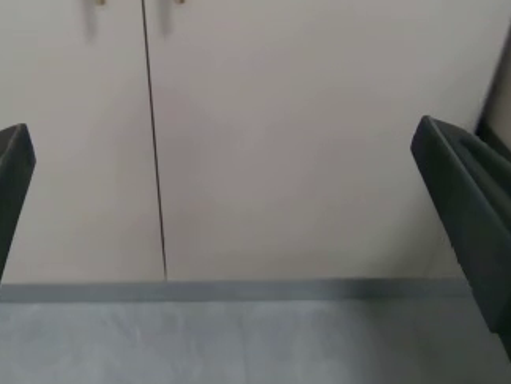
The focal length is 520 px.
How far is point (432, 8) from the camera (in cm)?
57.0
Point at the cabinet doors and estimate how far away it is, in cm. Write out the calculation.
Location: (314, 62)
Edge pixels: (152, 75), (492, 75)
Size in pixels = 492 - 152 = 340 px
Actual size: about 41.5 cm
Distance = focal length * actual size / size in pixels = 520 * 41.5 / 340 = 63.5 cm
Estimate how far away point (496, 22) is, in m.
0.581
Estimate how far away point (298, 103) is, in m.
0.640
